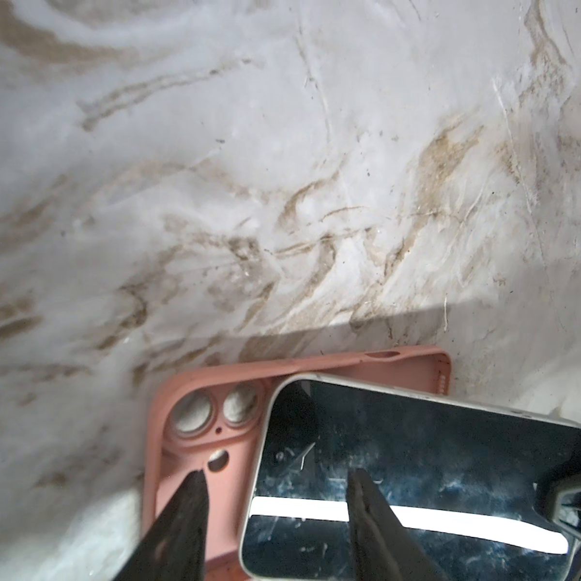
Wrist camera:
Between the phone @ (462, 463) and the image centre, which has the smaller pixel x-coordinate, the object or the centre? The centre.
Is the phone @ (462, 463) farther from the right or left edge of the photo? Left.
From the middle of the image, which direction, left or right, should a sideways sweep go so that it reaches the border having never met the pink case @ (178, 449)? Right.
